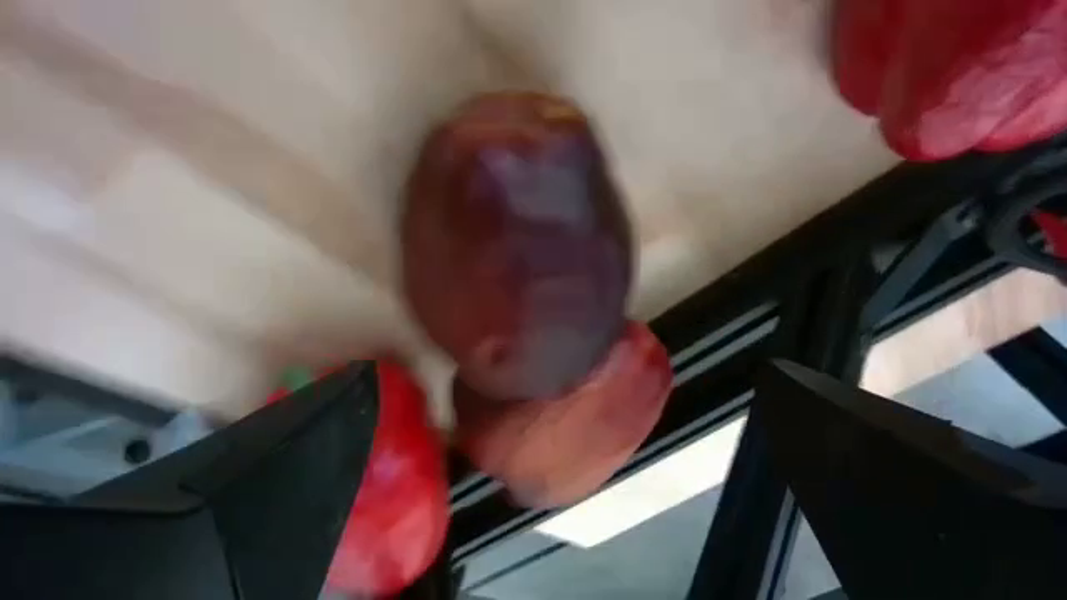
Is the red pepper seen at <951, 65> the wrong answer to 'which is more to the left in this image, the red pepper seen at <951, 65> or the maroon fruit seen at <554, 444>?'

Yes

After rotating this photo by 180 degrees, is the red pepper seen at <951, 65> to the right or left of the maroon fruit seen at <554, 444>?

Left

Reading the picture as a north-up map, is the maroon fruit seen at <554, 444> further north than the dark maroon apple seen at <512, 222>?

No

